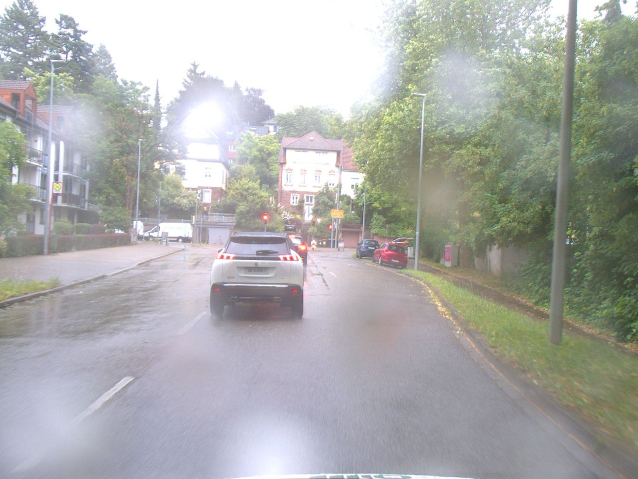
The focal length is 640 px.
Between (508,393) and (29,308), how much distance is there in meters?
11.3

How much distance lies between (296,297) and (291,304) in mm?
343

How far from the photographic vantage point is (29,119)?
51.3 metres

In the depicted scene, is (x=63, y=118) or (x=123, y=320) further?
(x=63, y=118)

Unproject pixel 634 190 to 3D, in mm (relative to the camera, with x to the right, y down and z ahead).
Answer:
(10932, -1613, 22140)

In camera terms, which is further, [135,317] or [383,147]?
[383,147]

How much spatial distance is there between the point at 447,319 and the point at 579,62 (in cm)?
567

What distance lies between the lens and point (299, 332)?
10.3m

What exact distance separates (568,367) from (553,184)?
70.1 feet

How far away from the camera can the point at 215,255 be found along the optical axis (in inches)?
450

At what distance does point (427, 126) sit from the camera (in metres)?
33.8

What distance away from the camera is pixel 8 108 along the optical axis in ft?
145

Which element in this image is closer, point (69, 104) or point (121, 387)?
point (121, 387)

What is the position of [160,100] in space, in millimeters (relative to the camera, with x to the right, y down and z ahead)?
(-14759, -12341, 60237)

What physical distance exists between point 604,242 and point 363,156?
1854 cm

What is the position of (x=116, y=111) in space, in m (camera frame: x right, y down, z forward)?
(-18.68, -11.23, 59.50)

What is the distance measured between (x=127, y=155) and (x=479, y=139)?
3799 cm

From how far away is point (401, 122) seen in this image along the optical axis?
3379 centimetres

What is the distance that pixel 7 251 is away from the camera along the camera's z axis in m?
28.2

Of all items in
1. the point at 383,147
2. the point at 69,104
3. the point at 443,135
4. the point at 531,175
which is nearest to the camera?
the point at 531,175

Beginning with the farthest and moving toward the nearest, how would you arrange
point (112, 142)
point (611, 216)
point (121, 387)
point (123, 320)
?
point (112, 142) > point (611, 216) > point (123, 320) > point (121, 387)

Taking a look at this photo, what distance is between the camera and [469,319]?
11663 millimetres

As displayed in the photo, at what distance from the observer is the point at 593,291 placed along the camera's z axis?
2342cm
